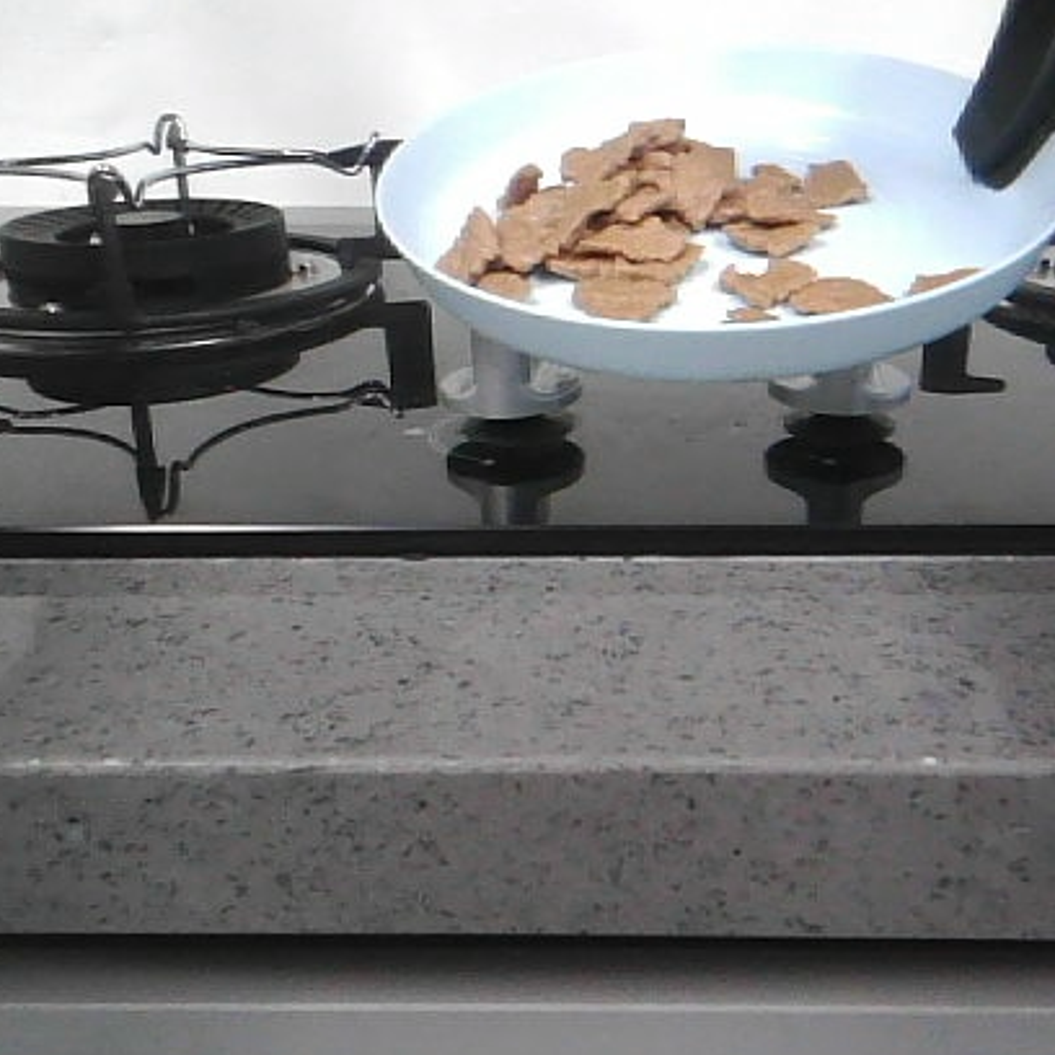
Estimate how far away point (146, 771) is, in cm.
23.7
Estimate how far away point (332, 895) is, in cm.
24.6
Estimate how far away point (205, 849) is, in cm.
24.2
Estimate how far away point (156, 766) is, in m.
0.235
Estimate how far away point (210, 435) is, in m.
0.849
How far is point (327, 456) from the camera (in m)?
0.851
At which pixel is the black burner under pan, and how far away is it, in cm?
(228, 244), 49.3 cm
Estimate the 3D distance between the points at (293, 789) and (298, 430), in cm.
64.1
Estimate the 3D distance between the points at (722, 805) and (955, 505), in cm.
65.0
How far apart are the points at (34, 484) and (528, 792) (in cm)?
75.1
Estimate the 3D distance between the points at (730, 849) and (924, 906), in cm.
4.0
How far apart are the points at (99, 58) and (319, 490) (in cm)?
29.2
